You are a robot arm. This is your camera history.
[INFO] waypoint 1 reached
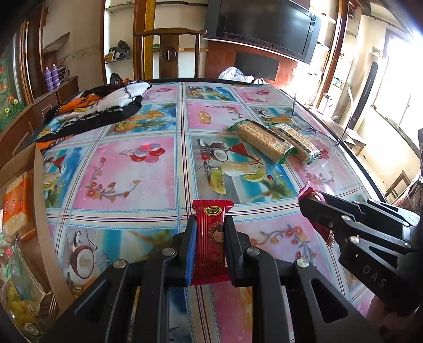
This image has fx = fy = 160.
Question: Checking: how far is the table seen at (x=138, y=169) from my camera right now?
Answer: 186mm

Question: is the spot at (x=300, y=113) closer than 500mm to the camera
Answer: yep

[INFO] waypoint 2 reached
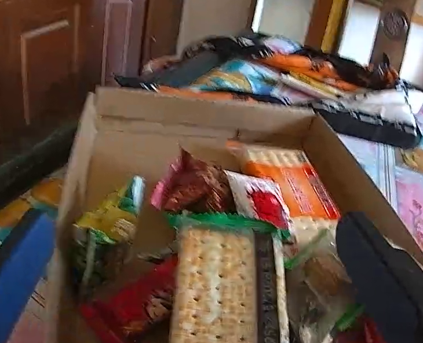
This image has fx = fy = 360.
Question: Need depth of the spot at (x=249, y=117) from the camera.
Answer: 306mm

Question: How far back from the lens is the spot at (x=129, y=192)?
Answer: 190mm

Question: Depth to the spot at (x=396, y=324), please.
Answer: 75mm

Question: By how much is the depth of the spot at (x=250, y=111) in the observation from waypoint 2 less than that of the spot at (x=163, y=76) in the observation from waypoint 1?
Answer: 538mm

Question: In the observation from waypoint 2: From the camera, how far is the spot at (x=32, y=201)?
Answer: 222mm

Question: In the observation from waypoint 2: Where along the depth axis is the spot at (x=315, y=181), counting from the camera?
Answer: 259mm

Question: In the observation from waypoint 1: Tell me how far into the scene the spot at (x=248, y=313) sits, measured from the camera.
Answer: 95mm

